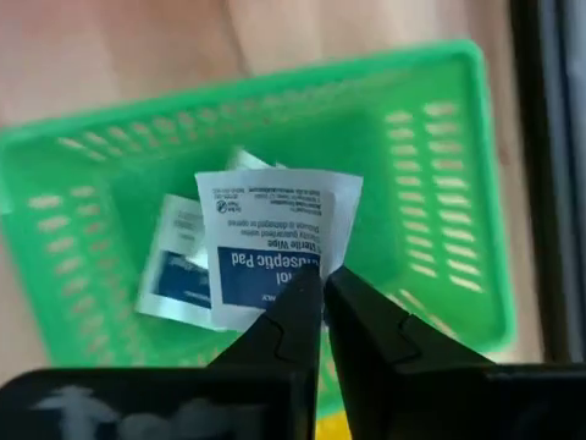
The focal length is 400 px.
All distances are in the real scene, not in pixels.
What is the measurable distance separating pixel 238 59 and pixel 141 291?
0.345 feet

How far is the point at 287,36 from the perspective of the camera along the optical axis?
0.170 meters

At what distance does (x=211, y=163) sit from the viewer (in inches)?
6.62

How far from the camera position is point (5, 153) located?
4.09 inches

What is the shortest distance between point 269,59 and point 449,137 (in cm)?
8.2

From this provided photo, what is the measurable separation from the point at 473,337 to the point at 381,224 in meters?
0.065

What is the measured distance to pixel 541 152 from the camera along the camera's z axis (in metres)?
0.198

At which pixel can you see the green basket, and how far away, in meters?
[441,183], 0.161 meters

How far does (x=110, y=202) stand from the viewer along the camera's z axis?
0.160 m

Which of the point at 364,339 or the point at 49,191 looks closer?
the point at 364,339

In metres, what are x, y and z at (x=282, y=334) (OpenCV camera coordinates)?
(-0.002, 0.019, 0.067)

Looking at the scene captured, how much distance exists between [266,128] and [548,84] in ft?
0.445

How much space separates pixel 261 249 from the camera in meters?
0.109

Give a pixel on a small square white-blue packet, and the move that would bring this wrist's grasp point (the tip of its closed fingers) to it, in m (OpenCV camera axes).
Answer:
(276, 238), offset (-0.015, -0.013, -0.002)

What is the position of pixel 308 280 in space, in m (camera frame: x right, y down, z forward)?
(0.004, 0.014, 0.093)

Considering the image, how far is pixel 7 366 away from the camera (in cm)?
16.5

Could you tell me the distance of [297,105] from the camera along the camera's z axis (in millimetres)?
153

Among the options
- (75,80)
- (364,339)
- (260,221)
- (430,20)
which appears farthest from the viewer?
(430,20)
